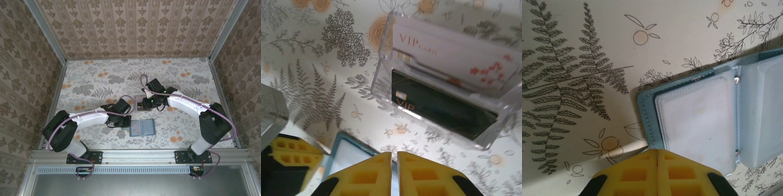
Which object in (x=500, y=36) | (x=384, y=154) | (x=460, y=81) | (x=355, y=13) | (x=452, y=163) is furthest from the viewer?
(x=355, y=13)

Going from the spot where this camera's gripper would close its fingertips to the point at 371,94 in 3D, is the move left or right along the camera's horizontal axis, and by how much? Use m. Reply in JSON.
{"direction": "left", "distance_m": 0.028}

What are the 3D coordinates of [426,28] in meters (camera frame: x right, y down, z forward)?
(0.023, -0.047, 0.108)

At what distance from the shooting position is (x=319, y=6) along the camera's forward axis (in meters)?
0.214

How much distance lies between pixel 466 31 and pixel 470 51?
6.5 centimetres

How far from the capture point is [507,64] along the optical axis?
9.6 cm

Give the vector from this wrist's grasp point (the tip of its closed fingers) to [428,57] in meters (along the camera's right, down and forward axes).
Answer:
(0.026, -0.066, 0.027)

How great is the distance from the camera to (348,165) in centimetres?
20.1

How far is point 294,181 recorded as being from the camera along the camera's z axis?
15.6 cm

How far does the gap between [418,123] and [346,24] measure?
0.151m

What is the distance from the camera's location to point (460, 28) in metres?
0.155

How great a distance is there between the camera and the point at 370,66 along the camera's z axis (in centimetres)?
19.2

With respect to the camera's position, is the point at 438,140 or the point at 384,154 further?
the point at 438,140

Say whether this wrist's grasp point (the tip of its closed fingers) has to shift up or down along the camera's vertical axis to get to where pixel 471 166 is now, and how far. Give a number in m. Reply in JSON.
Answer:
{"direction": "down", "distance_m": 0.033}

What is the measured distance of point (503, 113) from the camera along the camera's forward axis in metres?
0.106

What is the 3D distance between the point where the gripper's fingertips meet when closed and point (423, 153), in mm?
91

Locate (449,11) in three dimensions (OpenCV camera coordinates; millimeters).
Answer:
(56, -86, 158)

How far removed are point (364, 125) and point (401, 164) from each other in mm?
132

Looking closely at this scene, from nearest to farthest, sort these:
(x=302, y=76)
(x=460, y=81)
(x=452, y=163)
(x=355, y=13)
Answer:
(x=460, y=81) < (x=452, y=163) < (x=355, y=13) < (x=302, y=76)

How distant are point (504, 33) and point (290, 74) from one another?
275 millimetres

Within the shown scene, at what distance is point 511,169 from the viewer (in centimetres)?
14.6

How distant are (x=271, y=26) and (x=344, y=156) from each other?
9.14 inches

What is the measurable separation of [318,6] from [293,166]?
200 millimetres

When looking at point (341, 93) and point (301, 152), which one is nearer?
point (301, 152)

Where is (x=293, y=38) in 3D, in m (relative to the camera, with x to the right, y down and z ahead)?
(-0.147, -0.087, 0.234)

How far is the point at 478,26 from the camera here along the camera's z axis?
149mm

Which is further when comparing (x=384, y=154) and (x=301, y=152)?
(x=301, y=152)
